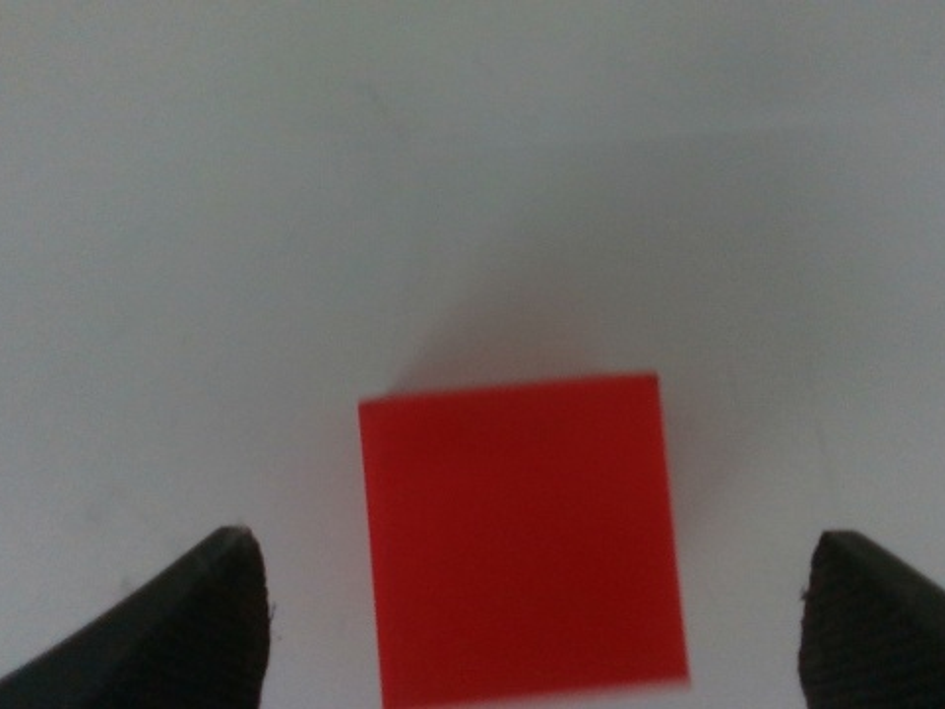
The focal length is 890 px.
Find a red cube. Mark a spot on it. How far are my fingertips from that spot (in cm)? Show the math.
Where the fingertips would meet: pixel (531, 599), depth ~ 11.9 cm
Red cube: pixel (522, 532), depth ~ 13.7 cm
Ahead = object depth - fingertip depth = 13.7 - 11.9 = 1.8 cm
Right of the fingertips ~ 0.0 cm
Down from the fingertips ~ -0.5 cm
Total distance = sqrt(ahead**2 + right**2 + down**2) = sqrt(1.8**2 + 0.0**2 + (-0.5)**2) = 1.9 cm
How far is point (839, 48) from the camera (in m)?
0.199
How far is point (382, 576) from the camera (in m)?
0.137
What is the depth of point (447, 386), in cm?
19.1
